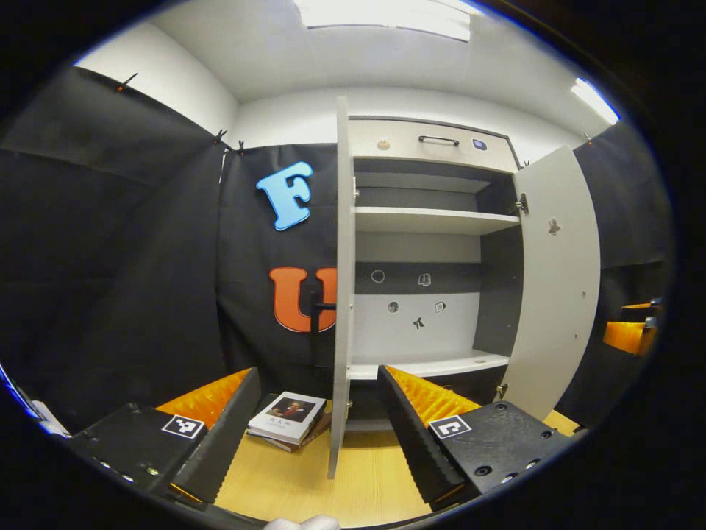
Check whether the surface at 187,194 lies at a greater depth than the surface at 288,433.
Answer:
Yes
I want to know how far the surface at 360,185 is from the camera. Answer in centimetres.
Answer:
The camera is separated from the surface at 360,185 by 70 centimetres.
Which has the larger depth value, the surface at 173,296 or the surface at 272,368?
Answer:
Measured from the camera, the farther of the surface at 173,296 and the surface at 272,368 is the surface at 272,368.
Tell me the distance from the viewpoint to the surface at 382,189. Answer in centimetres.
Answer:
Along the camera's viewing axis, the surface at 382,189 is 73 centimetres out.
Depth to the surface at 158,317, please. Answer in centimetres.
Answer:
The surface at 158,317 appears at a camera distance of 58 centimetres.
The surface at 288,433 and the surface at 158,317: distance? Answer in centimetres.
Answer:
From the surface at 288,433 to the surface at 158,317 it is 60 centimetres.
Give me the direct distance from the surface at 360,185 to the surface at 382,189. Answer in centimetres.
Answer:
The actual distance between the surface at 360,185 and the surface at 382,189 is close to 8 centimetres.
